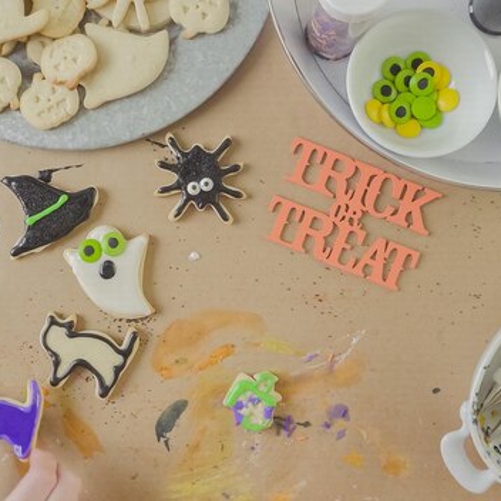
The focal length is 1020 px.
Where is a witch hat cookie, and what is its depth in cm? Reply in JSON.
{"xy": [47, 209], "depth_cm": 69.8}
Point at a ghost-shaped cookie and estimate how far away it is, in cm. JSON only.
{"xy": [111, 272], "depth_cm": 69.4}
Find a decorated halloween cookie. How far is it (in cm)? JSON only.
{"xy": [86, 352], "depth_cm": 69.4}
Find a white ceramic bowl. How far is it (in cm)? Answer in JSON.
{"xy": [443, 51], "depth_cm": 67.9}
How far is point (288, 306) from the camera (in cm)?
70.0
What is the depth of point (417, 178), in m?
0.699
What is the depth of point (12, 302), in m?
0.707
